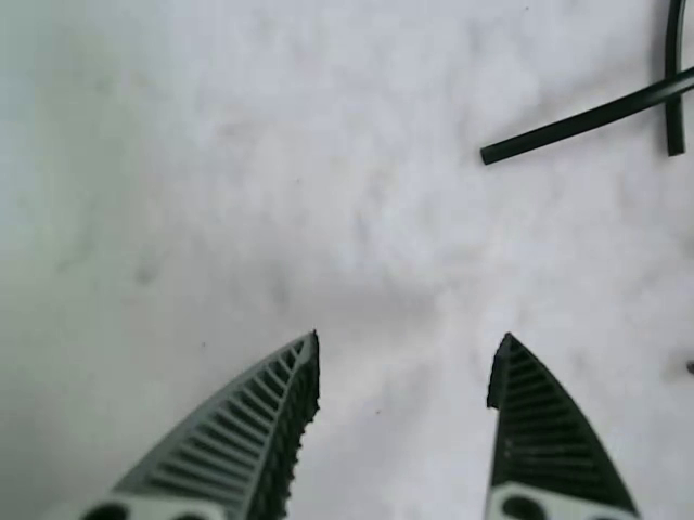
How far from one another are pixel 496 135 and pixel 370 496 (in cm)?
10.2

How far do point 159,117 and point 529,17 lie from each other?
98 mm

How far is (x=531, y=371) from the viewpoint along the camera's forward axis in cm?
10.2

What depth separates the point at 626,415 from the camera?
0.422 ft

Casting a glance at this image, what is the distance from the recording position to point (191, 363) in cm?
13.7

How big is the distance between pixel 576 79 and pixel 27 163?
14.6 centimetres

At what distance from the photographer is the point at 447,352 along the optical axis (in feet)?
0.429

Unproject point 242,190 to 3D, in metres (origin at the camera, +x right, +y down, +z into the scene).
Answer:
(-0.025, -0.017, 0.132)

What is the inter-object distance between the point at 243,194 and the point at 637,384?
0.114 meters

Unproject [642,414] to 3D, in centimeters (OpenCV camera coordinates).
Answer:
(7.9, 4.1, 12.8)

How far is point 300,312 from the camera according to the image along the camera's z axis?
0.436 ft

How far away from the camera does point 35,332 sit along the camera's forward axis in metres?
0.139

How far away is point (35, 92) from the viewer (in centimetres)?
13.4

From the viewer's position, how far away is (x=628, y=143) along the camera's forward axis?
0.123 m

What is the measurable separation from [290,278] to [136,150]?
54 millimetres

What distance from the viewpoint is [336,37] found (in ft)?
0.415

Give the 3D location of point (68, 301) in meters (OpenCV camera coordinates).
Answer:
(-0.074, 0.013, 0.138)

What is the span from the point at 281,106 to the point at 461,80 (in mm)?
46
